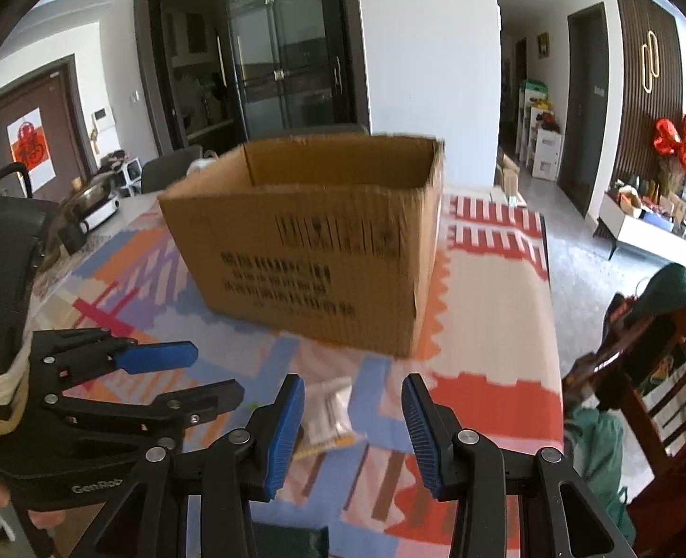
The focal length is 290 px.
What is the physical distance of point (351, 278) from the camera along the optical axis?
0.196m

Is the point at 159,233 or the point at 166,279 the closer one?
the point at 166,279

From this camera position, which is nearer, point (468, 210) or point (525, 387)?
point (525, 387)

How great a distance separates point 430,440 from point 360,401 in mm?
147

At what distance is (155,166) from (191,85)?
2128 mm

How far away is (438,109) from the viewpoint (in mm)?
1087

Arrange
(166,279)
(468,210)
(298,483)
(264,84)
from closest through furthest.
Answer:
1. (298,483)
2. (166,279)
3. (468,210)
4. (264,84)

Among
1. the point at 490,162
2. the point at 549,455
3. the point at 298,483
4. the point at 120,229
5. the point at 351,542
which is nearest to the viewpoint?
the point at 549,455

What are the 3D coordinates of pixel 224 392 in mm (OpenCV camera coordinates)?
(-63, 58, 137)

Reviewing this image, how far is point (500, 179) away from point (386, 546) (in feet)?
4.837

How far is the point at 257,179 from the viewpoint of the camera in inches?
13.48

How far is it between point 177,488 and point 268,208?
6.39 inches

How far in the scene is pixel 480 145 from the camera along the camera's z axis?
3.683ft

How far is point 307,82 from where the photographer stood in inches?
50.09

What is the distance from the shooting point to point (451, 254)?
1.156ft

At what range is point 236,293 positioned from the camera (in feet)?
0.866

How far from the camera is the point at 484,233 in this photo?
1.277 feet

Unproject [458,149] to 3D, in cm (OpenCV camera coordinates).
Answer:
(52.2, -60.5, 117.2)

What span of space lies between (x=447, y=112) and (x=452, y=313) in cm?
117.4

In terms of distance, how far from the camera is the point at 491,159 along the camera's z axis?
114.4 centimetres

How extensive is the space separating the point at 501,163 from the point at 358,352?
1.419 metres

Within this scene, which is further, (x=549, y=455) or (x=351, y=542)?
(x=351, y=542)

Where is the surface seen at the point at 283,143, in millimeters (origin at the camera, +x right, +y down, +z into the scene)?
(-67, -153, 300)
